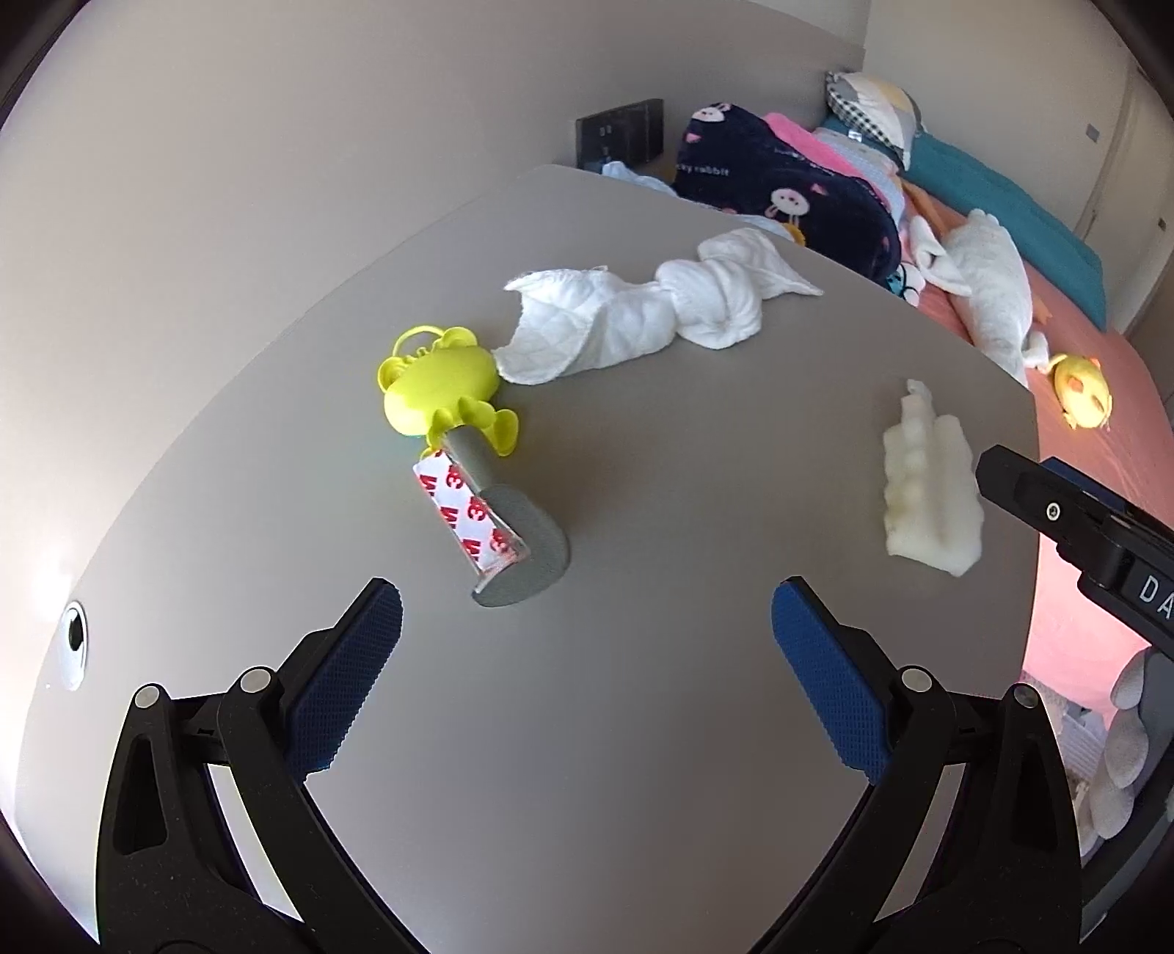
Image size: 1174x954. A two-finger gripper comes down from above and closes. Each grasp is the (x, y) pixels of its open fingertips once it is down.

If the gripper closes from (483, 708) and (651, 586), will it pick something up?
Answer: No

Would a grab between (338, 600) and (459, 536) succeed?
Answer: No

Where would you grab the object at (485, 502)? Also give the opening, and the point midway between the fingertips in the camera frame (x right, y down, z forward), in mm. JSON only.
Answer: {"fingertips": [[448, 589], [584, 523]], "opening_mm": 51, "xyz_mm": [-24, 30, 147]}

